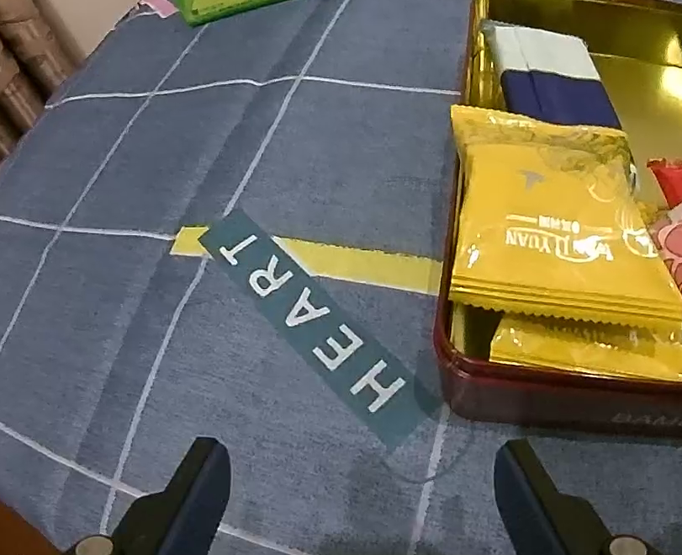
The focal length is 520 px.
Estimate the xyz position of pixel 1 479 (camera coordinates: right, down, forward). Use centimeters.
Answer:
(-17.8, 10.1, 21.0)

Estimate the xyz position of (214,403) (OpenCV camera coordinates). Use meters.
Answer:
(-0.054, 0.053, 0.209)

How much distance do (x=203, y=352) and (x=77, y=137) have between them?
238 mm

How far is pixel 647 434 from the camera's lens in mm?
162

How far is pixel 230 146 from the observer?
0.962 feet

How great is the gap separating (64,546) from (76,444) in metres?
0.050

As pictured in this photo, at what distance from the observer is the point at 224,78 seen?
339 millimetres

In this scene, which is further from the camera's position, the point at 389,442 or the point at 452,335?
the point at 389,442

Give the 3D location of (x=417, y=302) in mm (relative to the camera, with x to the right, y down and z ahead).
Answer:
(32, 11, 216)

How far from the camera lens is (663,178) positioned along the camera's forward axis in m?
0.185

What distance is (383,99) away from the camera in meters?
0.289

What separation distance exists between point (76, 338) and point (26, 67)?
73.5 centimetres

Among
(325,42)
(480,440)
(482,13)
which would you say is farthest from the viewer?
(325,42)

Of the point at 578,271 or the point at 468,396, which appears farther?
the point at 468,396

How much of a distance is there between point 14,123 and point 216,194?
2.302ft

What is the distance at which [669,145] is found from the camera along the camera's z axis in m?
0.233

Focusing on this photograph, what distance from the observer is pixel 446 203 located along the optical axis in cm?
24.1

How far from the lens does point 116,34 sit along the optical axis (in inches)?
17.37

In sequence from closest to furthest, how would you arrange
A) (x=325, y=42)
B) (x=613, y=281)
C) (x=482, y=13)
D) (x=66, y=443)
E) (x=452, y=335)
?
(x=613, y=281) < (x=452, y=335) < (x=66, y=443) < (x=482, y=13) < (x=325, y=42)

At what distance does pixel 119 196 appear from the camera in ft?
0.973

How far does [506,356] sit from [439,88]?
0.646ft

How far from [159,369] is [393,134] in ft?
0.558
